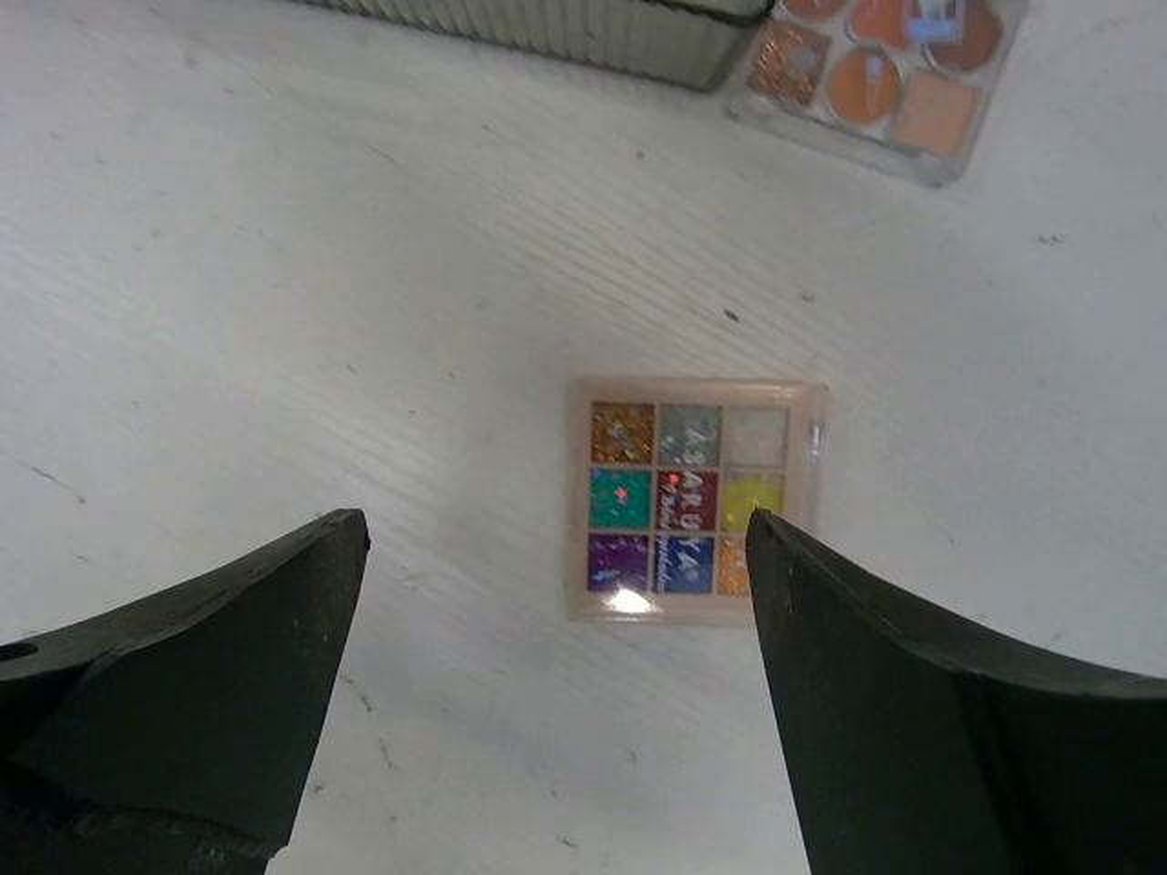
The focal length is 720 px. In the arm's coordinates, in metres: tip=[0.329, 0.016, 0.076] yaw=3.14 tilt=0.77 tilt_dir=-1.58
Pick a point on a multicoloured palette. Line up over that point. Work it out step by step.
Multicoloured palette: at (697, 494)
Spot straight below the gripper: (562, 481)
Error right in the picture: about 0.039 m
Error up in the picture: about -0.003 m
Picture right, in the arm's axes = (cos(yaw), sin(yaw)) = (cos(3.14), sin(3.14)) = (-1.000, 0.002)
Picture up, in the arm's axes = (-sin(yaw), cos(yaw)) = (-0.002, -1.000)
Move = error right * picture right + error up * picture up = 0.039 * (-1.000, 0.002) + (-0.003) * (-0.002, -1.000) = (-0.039, 0.003) m
New position = tip + move = (0.329, 0.016) + (-0.039, 0.003) = (0.290, 0.019) m
Distance to move = sqrt((-0.039)^2 + 0.003^2) = 0.039 m
Already lined up (within 0.02 m)? 0.039 >= 0.02, so no
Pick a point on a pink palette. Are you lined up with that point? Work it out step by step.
Pink palette: at (890, 62)
Spot straight below the gripper: (562, 481)
Error right in the picture: about 0.088 m
Error up in the picture: about 0.115 m
Picture right, in the arm's axes = (cos(yaw), sin(yaw)) = (cos(3.14), sin(3.14)) = (-1.000, 0.002)
Picture up, in the arm's axes = (-sin(yaw), cos(yaw)) = (-0.002, -1.000)
Move = error right * picture right + error up * picture up = 0.088 * (-1.000, 0.002) + 0.115 * (-0.002, -1.000) = (-0.088, -0.115) m
New position = tip + move = (0.329, 0.016) + (-0.088, -0.115) = (0.241, -0.099) m
Distance to move = sqrt((-0.088)^2 + (-0.115)^2) = 0.145 m
Lined up (within 0.02 m)? 0.145 >= 0.02, so no
